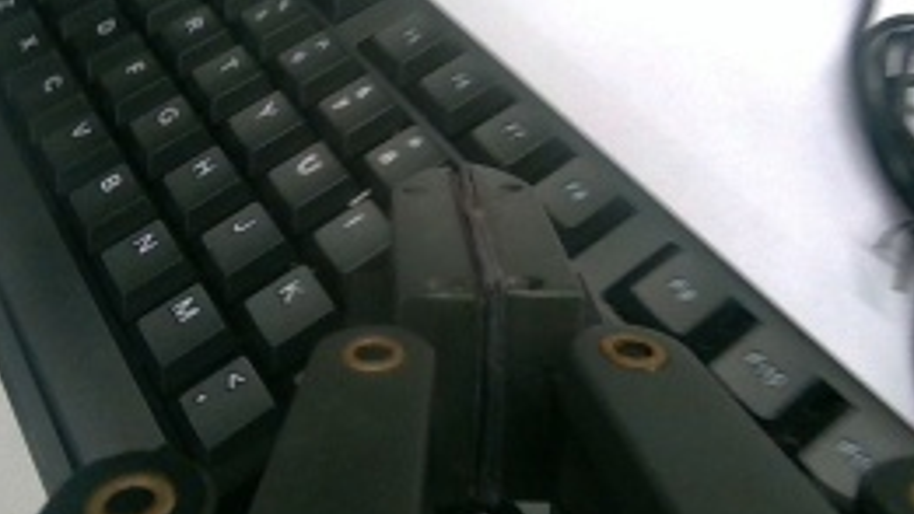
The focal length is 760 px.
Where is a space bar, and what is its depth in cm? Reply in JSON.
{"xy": [106, 424], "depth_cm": 13.9}
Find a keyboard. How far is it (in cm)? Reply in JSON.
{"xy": [180, 75], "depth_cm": 18.7}
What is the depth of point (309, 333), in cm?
14.4
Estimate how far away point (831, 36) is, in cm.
20.3
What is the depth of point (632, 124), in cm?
19.1
